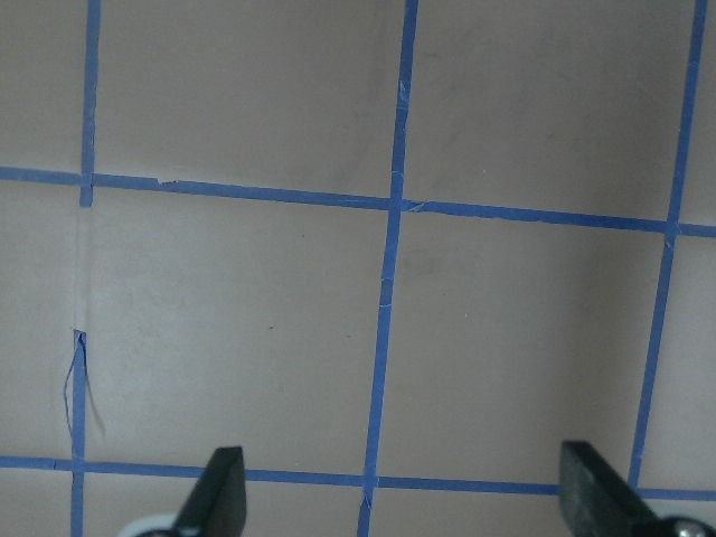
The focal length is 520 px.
How far is the spot at pixel [176, 279] from where the picture was taken in inches? No need to be exact.
=> I'd estimate 17 in.
Does the spot at pixel [26, 281] lie beyond 33 in of the camera?
=> no
camera to the spot at pixel [209, 72] distance pls
(in inches) No need to be exact.
=> Around 16 in.
i need the depth for the spot at pixel [329, 205]
(in inches) No need to be exact.
=> Depth: 17 in.
